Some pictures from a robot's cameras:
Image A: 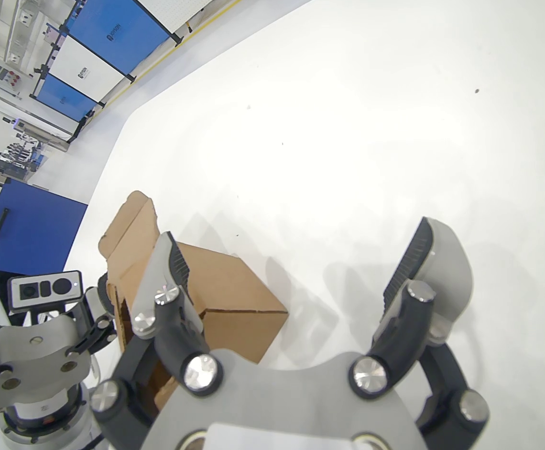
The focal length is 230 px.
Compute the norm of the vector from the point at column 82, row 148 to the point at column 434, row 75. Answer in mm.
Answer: roughly 5451 mm
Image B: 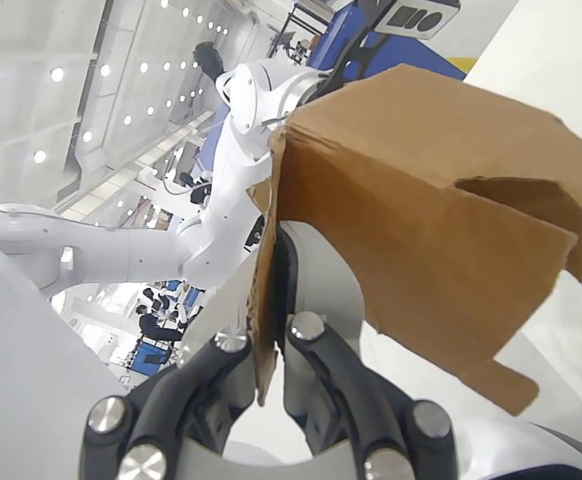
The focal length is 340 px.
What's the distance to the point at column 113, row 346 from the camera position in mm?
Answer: roughly 4968 mm
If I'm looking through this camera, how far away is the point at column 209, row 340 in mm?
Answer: roughly 87 mm
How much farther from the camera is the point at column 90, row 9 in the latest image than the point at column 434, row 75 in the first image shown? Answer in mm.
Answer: 4478 mm
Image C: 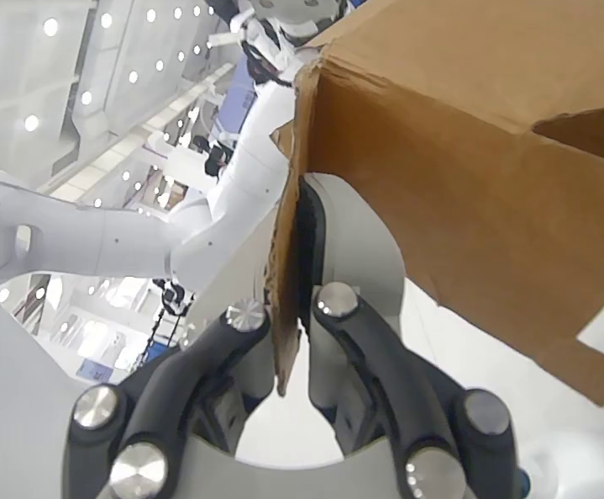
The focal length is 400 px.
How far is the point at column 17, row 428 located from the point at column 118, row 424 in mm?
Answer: roughly 268 mm
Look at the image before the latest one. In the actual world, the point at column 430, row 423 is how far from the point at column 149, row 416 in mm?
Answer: roughly 57 mm
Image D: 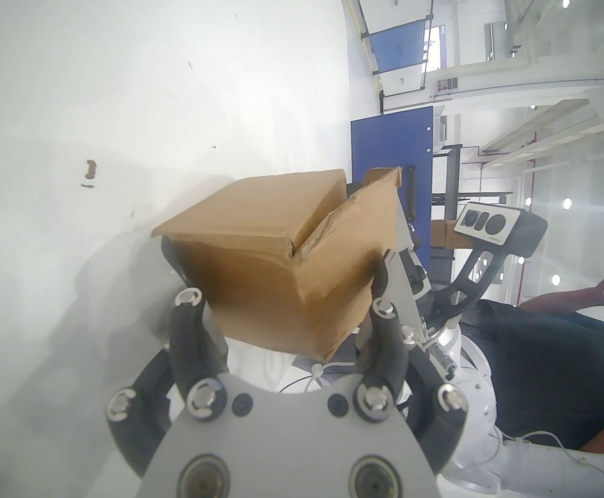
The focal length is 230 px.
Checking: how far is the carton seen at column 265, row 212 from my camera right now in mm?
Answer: roughly 106 mm
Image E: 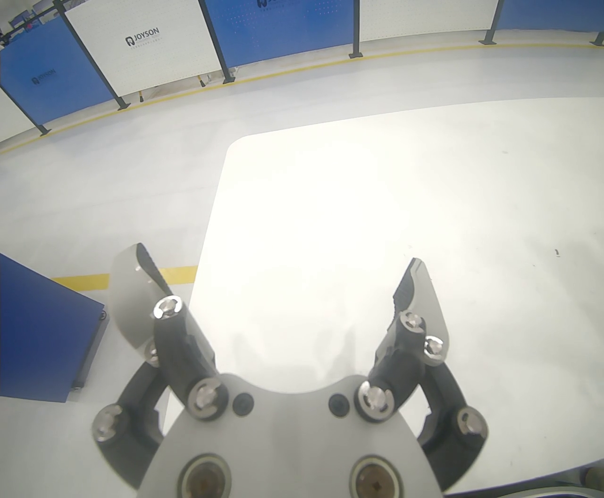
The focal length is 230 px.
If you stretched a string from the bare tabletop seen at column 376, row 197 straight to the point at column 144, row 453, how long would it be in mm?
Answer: roughly 382 mm
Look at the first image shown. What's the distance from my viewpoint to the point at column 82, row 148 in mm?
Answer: roughly 4135 mm
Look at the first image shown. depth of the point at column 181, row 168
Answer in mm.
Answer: roughly 371 mm
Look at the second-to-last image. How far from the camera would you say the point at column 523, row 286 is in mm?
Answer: roughly 4789 mm
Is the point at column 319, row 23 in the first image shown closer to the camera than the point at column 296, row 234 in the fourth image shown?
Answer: nope
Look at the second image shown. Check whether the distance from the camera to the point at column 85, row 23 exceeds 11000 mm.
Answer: nope
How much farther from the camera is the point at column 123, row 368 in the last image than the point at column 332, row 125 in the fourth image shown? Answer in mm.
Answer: 623 mm
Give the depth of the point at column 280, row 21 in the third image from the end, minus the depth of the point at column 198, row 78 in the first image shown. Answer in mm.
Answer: -156 mm
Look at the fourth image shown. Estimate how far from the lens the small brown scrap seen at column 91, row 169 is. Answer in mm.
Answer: roughly 91 mm
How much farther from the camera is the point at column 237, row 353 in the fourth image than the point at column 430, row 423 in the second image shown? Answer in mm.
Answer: 111 mm
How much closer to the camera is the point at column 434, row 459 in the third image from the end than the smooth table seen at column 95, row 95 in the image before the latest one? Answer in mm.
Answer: 30 mm
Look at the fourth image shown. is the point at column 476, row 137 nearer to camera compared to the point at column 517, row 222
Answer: nope
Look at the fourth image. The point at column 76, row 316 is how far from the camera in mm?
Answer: roughly 87 mm
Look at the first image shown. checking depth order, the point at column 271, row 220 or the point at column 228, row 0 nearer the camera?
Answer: the point at column 271, row 220
